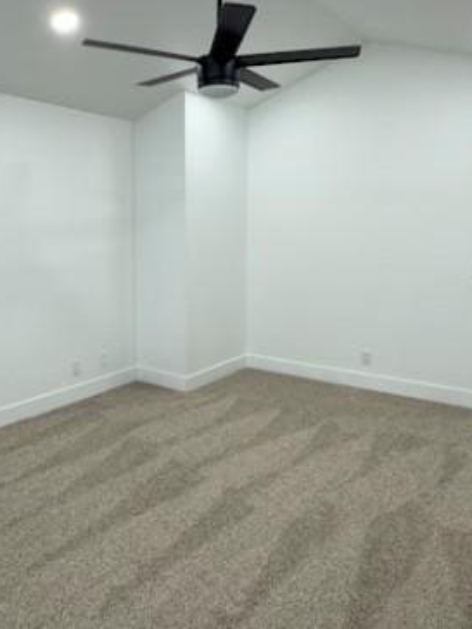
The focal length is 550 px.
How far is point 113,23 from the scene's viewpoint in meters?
3.36

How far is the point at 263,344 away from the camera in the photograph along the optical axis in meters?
5.78

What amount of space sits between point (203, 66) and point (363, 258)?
113 inches

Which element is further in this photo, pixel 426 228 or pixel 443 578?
pixel 426 228

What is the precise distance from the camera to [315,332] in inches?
216

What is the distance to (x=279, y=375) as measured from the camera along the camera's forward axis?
562 centimetres

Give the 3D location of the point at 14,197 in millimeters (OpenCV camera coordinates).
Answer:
(-1701, -905, 4010)

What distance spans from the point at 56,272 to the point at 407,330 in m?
3.08

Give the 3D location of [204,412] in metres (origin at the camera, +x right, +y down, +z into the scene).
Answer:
(-0.27, 0.76, 4.51)

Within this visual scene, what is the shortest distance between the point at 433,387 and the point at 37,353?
132 inches

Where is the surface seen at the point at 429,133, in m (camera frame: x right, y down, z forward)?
(1.60, -1.54, 4.69)

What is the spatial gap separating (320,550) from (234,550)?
40 centimetres

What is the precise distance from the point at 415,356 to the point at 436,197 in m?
1.38

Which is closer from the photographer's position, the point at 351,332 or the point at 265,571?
the point at 265,571

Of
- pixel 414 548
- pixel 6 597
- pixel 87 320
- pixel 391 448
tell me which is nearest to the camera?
pixel 6 597

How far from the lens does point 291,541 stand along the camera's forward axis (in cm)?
278

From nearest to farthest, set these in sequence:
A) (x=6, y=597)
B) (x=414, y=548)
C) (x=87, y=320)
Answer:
(x=6, y=597) < (x=414, y=548) < (x=87, y=320)

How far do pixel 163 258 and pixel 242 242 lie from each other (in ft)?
3.26

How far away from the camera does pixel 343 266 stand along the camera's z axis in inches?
206

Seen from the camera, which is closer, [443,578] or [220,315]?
[443,578]

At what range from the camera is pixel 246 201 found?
561cm

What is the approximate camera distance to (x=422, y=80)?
15.2 ft

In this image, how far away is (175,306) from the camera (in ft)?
16.4
